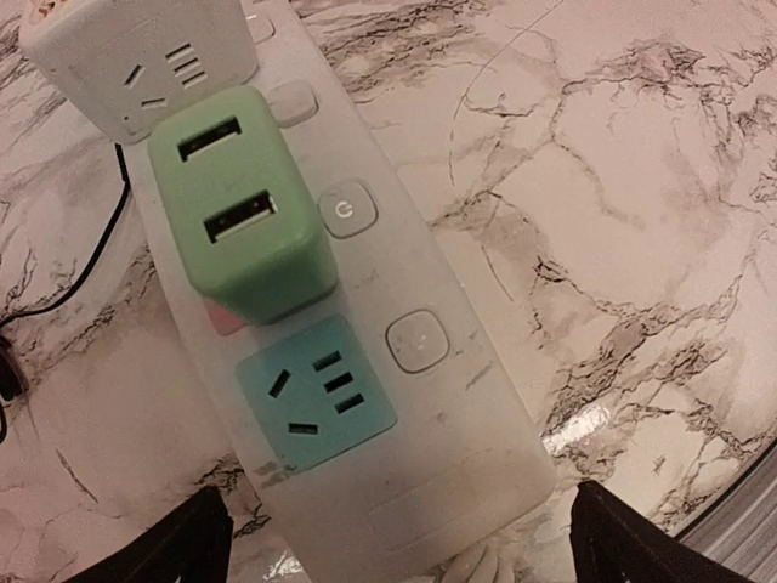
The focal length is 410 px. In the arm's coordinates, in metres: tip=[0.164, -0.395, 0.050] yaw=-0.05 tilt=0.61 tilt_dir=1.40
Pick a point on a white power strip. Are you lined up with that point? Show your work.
White power strip: pixel (401, 503)
Spot straight below the gripper: (397, 503)
Offset right in the image ≈ 0.001 m
Offset up in the image ≈ 0.000 m
Image right, in the arm's axes = (cos(yaw), sin(yaw)) = (cos(-0.05), sin(-0.05)) = (0.999, -0.050)
Image up, in the arm's axes = (-sin(yaw), cos(yaw)) = (0.050, 0.999)
Move = offset right * image right + offset up * image up = 0.001 * (0.999, -0.050) + 0.000 * (0.050, 0.999) = (0.001, 0.000) m
Goal = tip + move = (0.164, -0.395) + (0.001, 0.000) = (0.165, -0.395) m
Distance to move = sqrt(0.001^2 + 0.000^2) = 0.001 m
Lined up (within 0.02 m)? 0.001 < 0.02, so yes
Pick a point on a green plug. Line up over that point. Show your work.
Green plug: pixel (247, 225)
Spot straight below the gripper: (397, 503)
Offset right in the image ≈ -0.028 m
Offset up in the image ≈ 0.060 m
Image right, in the arm's axes = (cos(yaw), sin(yaw)) = (cos(-0.05), sin(-0.05)) = (0.999, -0.050)
Image up, in the arm's axes = (-sin(yaw), cos(yaw)) = (0.050, 0.999)
Move = offset right * image right + offset up * image up = -0.028 * (0.999, -0.050) + 0.060 * (0.050, 0.999) = (-0.025, 0.061) m
Goal = tip + move = (0.164, -0.395) + (-0.025, 0.061) = (0.139, -0.334) m
Distance to move = sqrt((-0.025)^2 + 0.061^2) = 0.066 m
Lined up before the move (within 0.02 m)? 0.066 >= 0.02, so no
